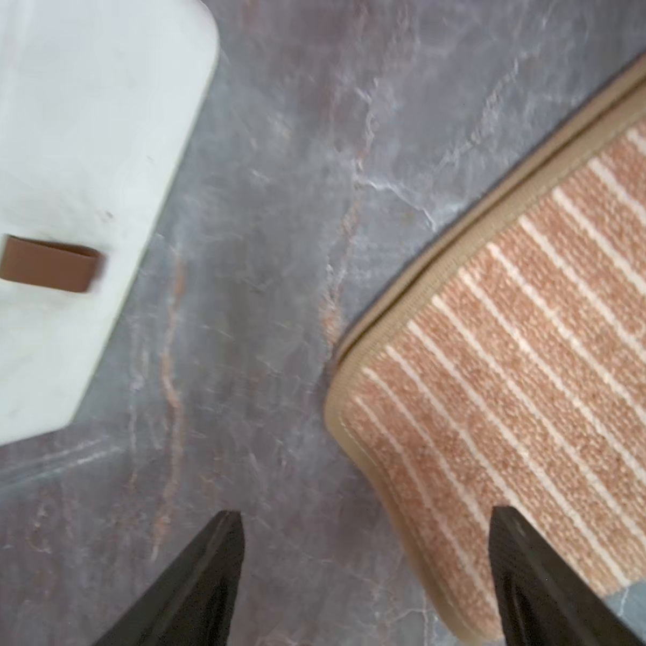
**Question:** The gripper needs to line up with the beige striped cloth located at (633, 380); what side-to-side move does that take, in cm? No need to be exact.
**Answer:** 9 cm right, more or less.

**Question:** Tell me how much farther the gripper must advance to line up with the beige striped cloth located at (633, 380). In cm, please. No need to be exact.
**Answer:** The beige striped cloth located at (633, 380) is 4 cm ahead.

